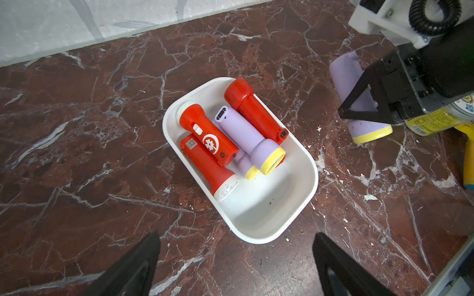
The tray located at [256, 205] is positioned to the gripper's right.
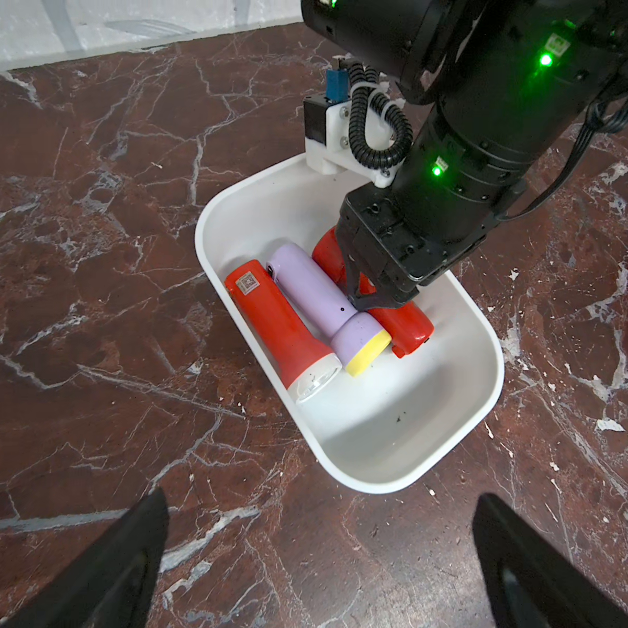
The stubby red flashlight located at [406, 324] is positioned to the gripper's right.
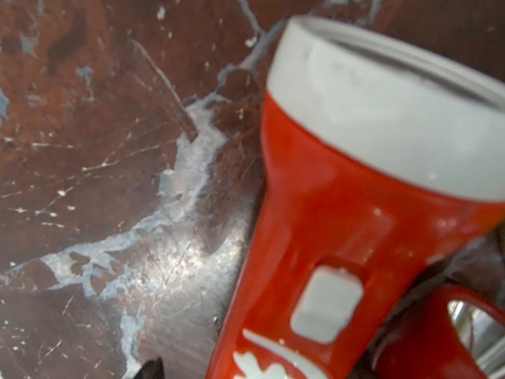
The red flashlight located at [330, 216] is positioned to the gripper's right.
